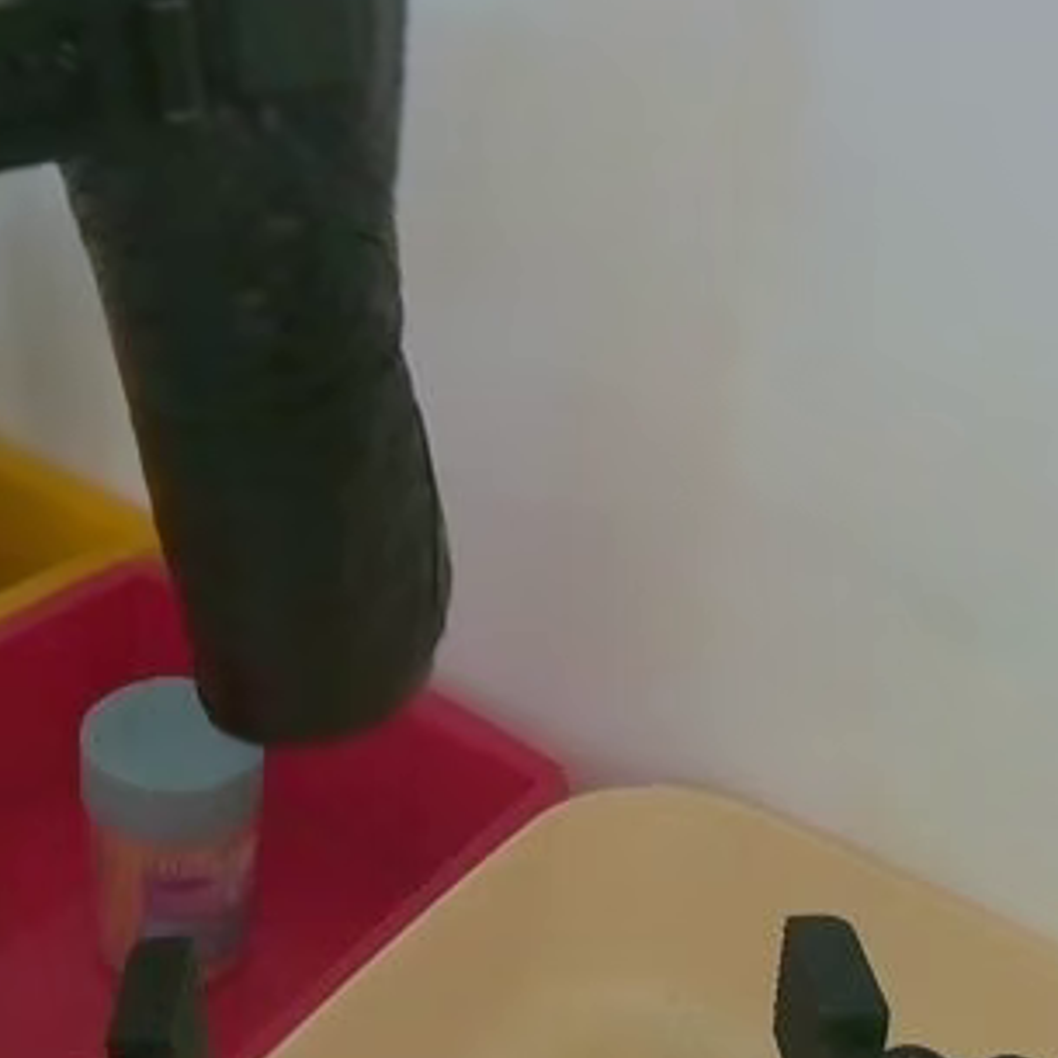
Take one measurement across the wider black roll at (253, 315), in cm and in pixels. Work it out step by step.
Actual span: about 4.2 cm
Edges: (112, 325), (400, 306)
Span in pixels = sqrt((400 - 112)^2 + (325 - 306)^2) = 289 px
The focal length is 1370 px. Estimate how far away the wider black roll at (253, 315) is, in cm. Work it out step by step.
Distance = focal length * actual span / span in pixels = 1370 * 4.2 / 289 = 19.9 cm
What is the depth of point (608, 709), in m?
0.407
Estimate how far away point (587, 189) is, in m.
0.343
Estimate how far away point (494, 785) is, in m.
0.402
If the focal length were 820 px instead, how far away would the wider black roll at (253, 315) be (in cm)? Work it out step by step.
Distance = focal length * actual span / span in pixels = 820 * 4.2 / 289 = 11.9 cm
